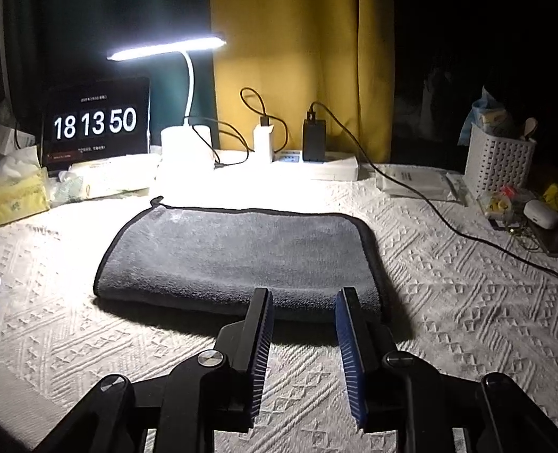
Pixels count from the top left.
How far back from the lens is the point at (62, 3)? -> Depth: 18.8 inches.
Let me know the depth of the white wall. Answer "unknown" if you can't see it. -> unknown
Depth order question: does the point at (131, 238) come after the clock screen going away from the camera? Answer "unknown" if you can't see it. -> No.
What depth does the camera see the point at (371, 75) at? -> Estimated at 19.2 inches.
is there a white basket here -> Yes.
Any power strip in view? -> Yes.
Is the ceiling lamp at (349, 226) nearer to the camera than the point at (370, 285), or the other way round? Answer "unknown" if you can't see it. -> unknown
